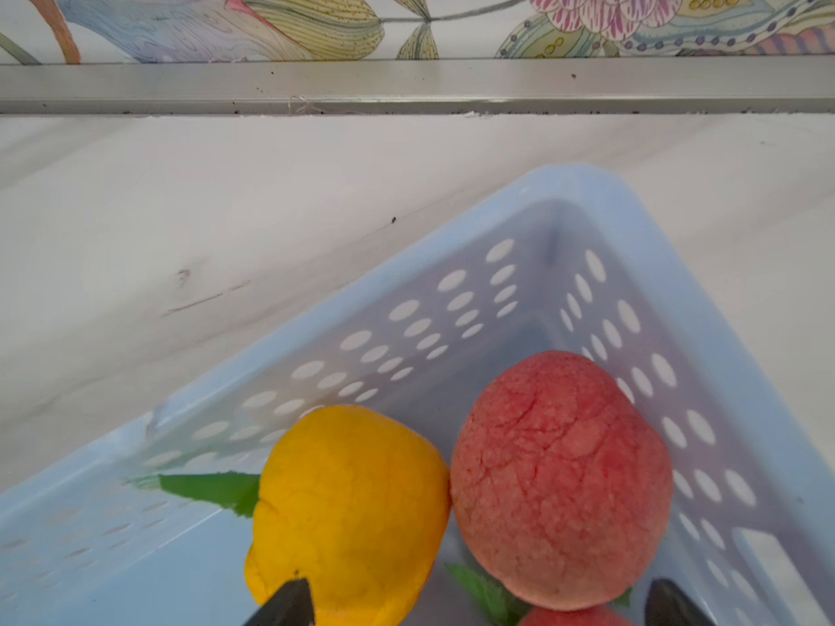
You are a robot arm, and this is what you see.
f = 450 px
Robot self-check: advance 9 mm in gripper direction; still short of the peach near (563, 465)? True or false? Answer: true
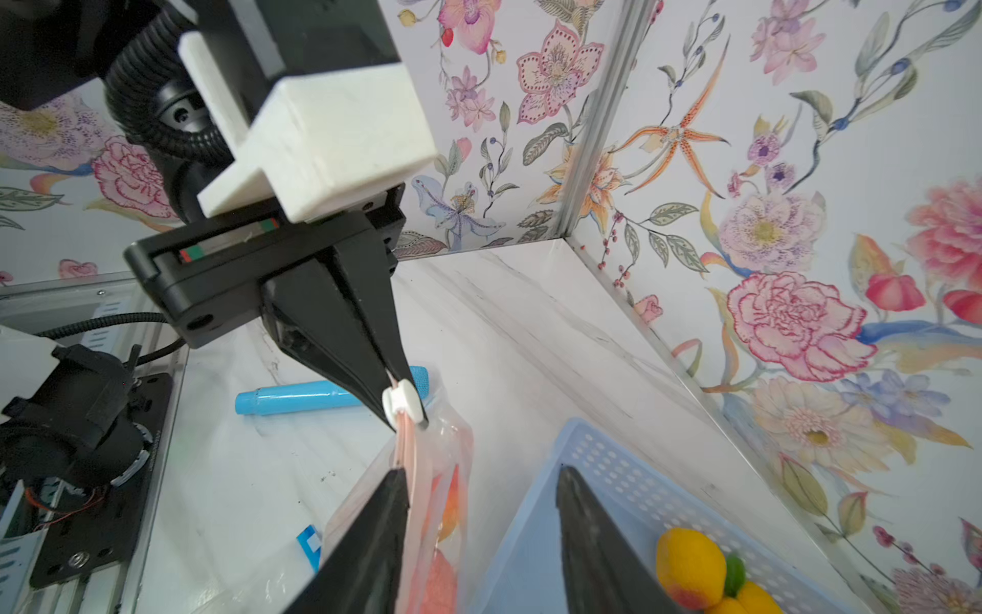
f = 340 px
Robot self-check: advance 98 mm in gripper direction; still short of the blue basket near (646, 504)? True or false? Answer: true
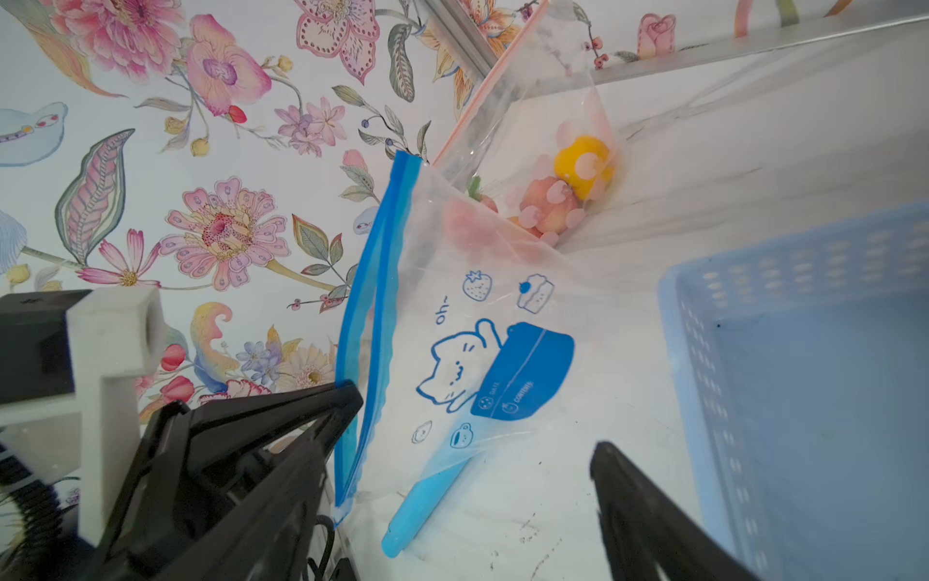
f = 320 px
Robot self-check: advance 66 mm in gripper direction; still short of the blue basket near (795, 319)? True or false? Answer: true
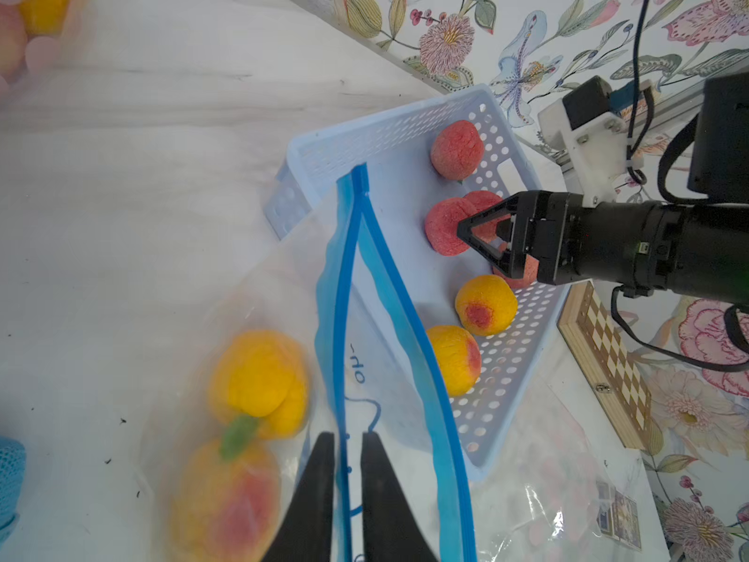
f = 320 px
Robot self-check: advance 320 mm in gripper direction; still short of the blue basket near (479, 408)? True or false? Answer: false
